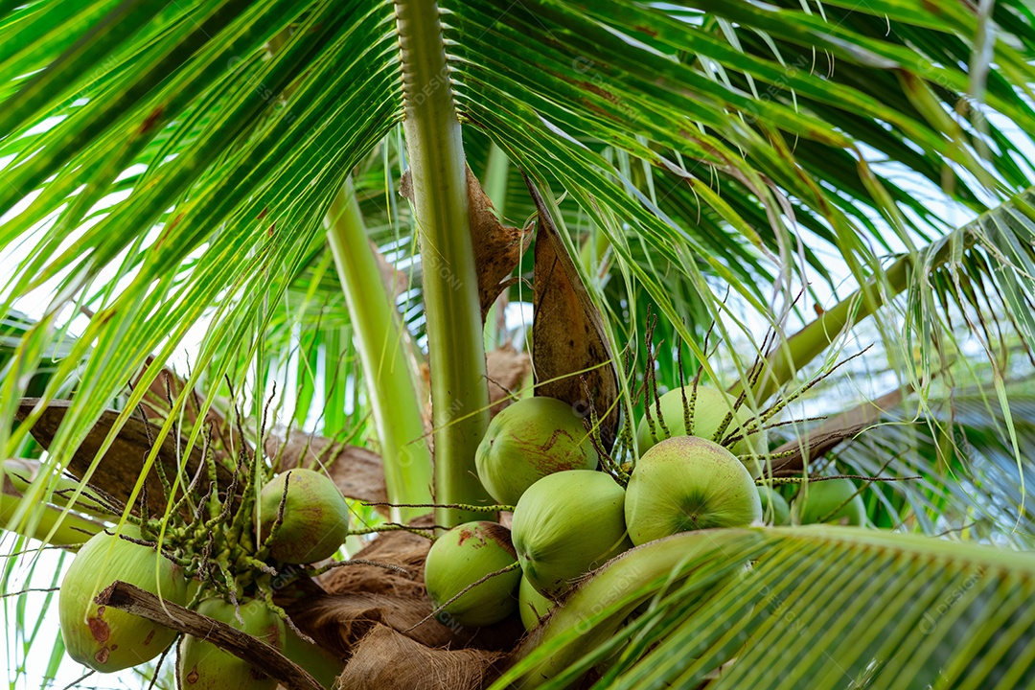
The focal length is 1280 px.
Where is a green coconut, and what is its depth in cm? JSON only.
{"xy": [108, 623], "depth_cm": 179.4}
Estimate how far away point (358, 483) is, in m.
2.577
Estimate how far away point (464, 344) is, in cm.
201.4
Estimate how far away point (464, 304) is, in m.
1.978
